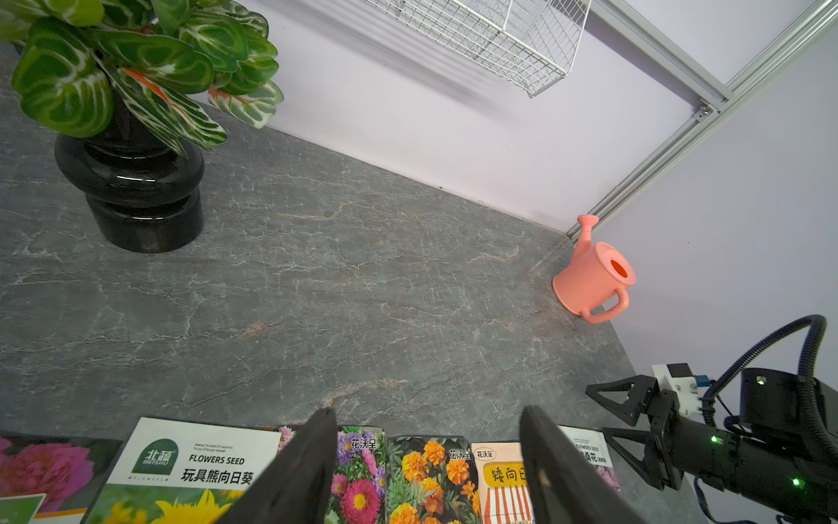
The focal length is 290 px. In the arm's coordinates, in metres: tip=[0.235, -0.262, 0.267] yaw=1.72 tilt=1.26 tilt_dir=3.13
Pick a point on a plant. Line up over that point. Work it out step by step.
Plant: pixel (152, 49)
Where the gripper would land: (292, 505)
Gap right in the image ≈ -0.162 m
Gap up in the image ≈ 0.164 m
Image right, in the arm's axes = (cos(yaw), sin(yaw)) = (cos(1.72), sin(1.72)) = (-0.149, 0.989)
Image up, in the arm's axes = (-sin(yaw), cos(yaw)) = (-0.989, -0.149)
Move = gap right · image right + gap up · image up = -0.162 · (-0.149, 0.989) + 0.164 · (-0.989, -0.149) = (-0.138, -0.185) m
Target = tip + move = (0.235, -0.262) + (-0.138, -0.185) = (0.097, -0.447) m
Distance to move = √((-0.138)² + (-0.185)²) = 0.231 m
Lined up to begin with (within 0.02 m)? 0.231 ≥ 0.02, so no
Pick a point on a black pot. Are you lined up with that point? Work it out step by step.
Black pot: pixel (138, 182)
Where the gripper would land: (292, 505)
Gap right in the image ≈ -0.211 m
Gap up in the image ≈ 0.203 m
Image right, in the arm's axes = (cos(yaw), sin(yaw)) = (cos(1.72), sin(1.72)) = (-0.149, 0.989)
Image up, in the arm's axes = (-sin(yaw), cos(yaw)) = (-0.989, -0.149)
Move = gap right · image right + gap up · image up = -0.211 · (-0.149, 0.989) + 0.203 · (-0.989, -0.149) = (-0.169, -0.239) m
Target = tip + move = (0.235, -0.262) + (-0.169, -0.239) = (0.066, -0.501) m
Distance to move = √((-0.169)² + (-0.239)²) = 0.293 m
Lined up (within 0.02 m)? 0.293 ≥ 0.02, so no
